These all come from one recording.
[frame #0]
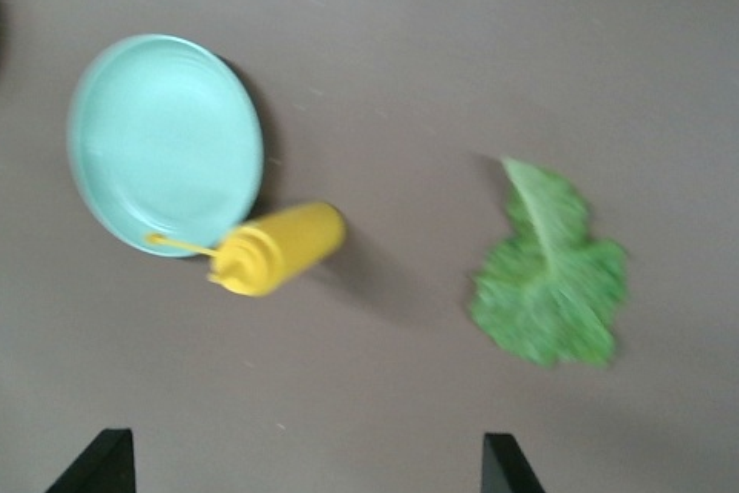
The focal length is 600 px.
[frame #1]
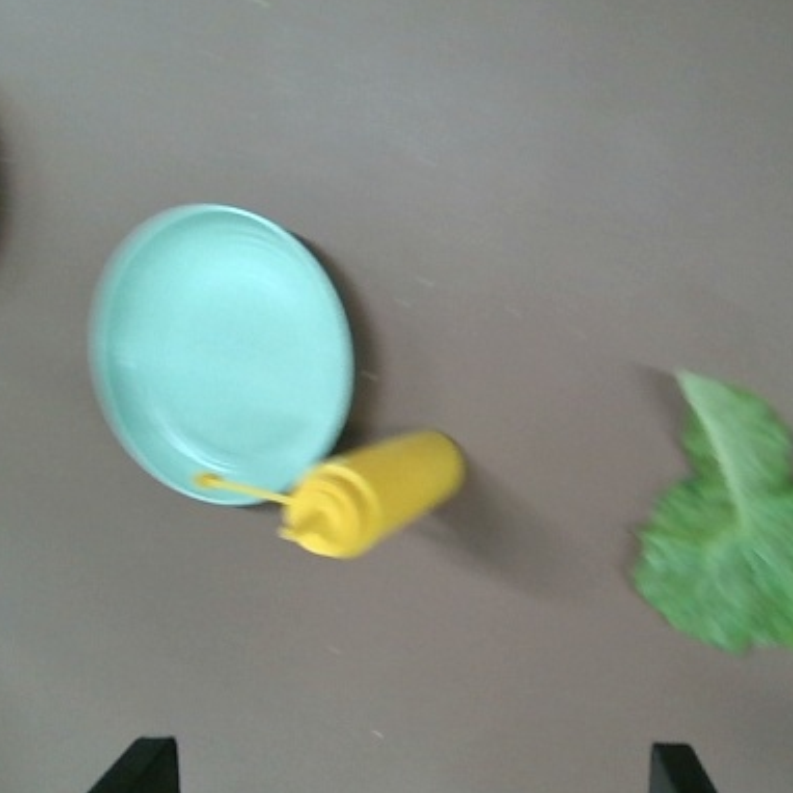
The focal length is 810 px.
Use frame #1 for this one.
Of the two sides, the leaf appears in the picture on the right.
